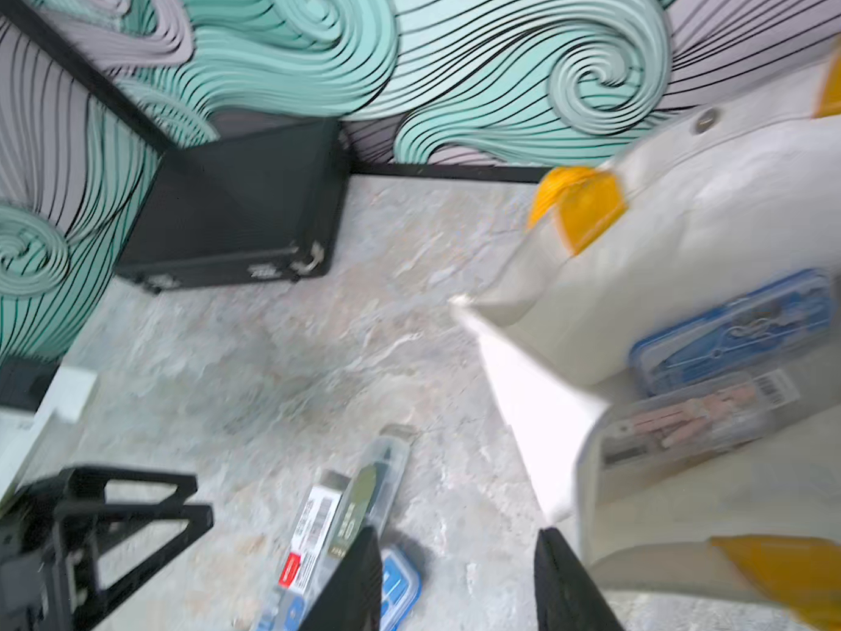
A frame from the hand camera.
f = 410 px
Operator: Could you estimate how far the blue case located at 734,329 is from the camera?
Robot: Roughly 31.0 cm
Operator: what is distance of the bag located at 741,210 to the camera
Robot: Roughly 24.2 cm
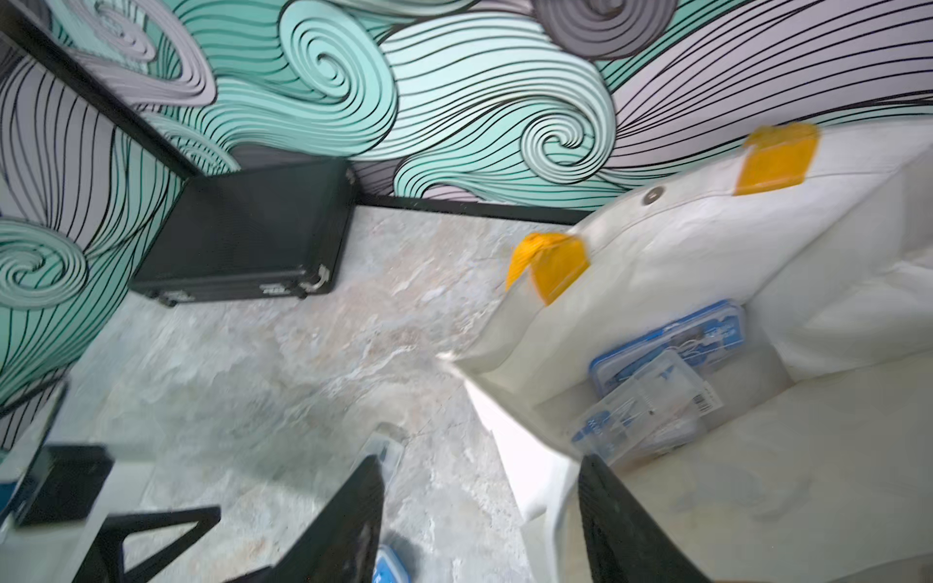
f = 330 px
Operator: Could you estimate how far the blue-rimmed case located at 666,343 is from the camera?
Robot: Roughly 30.8 cm
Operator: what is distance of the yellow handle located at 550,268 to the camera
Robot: Roughly 18.6 cm
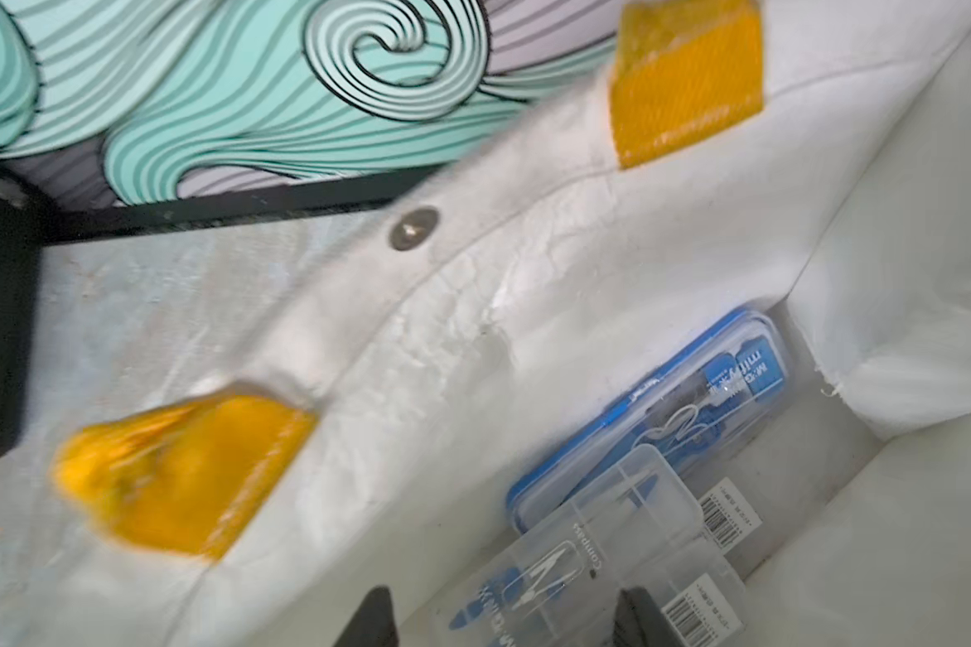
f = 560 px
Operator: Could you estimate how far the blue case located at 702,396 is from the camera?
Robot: Roughly 26.6 cm
